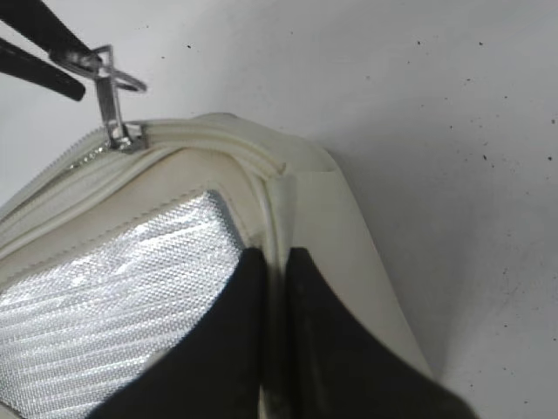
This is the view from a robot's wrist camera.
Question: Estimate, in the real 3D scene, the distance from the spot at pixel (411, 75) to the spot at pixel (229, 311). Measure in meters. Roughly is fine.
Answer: 0.20

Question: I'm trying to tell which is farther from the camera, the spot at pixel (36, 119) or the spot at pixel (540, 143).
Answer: spot at pixel (36, 119)

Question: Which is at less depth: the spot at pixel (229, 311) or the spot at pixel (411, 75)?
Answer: spot at pixel (229, 311)

